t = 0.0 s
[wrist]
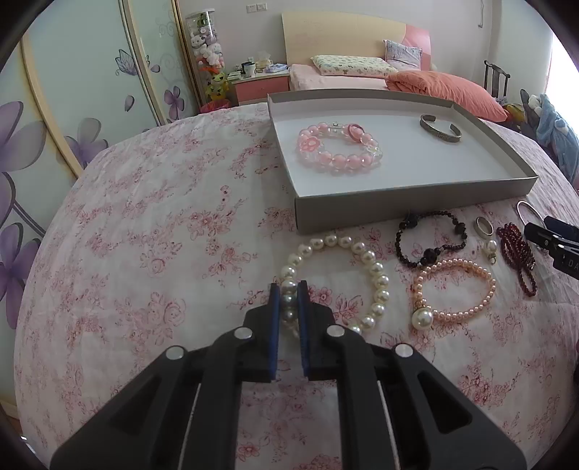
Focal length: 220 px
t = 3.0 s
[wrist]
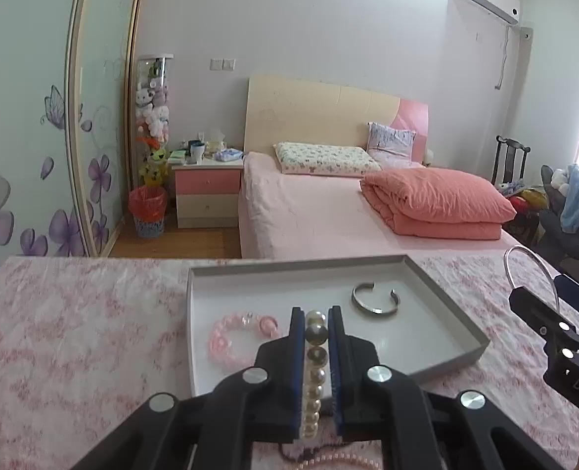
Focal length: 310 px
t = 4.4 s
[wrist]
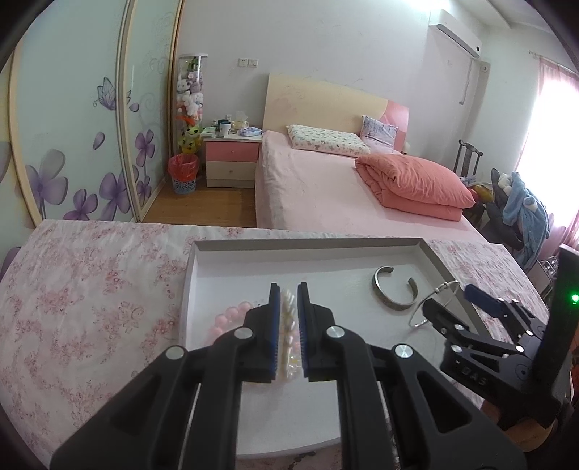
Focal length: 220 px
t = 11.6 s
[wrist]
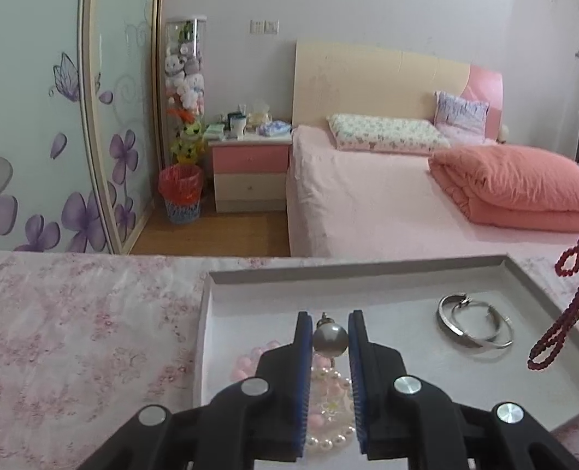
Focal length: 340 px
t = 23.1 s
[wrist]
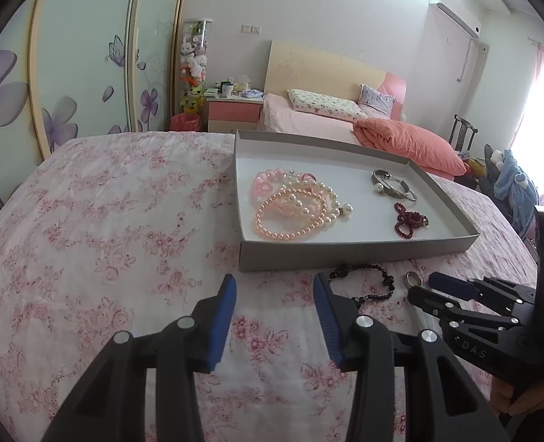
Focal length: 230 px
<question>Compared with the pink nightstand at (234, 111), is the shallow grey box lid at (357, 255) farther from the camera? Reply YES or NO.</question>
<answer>NO</answer>
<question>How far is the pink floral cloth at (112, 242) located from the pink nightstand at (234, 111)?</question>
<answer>approximately 179.7 cm</answer>
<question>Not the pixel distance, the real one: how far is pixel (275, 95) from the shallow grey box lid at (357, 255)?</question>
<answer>approximately 206.0 cm</answer>
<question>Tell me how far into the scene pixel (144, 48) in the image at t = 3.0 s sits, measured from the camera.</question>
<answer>approximately 168.1 cm</answer>
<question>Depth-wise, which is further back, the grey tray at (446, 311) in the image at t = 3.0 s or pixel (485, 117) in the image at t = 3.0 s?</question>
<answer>pixel (485, 117) in the image at t = 3.0 s</answer>
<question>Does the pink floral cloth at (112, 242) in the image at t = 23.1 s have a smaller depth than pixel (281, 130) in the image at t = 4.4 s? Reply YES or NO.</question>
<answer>YES</answer>
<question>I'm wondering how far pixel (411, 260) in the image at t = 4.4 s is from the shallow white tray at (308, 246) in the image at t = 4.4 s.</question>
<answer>approximately 17.1 cm</answer>
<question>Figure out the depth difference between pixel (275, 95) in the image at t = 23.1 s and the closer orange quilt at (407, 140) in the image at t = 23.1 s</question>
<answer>approximately 82.5 cm</answer>
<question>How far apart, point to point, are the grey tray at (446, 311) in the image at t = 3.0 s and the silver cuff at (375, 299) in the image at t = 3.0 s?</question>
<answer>approximately 10.1 cm</answer>
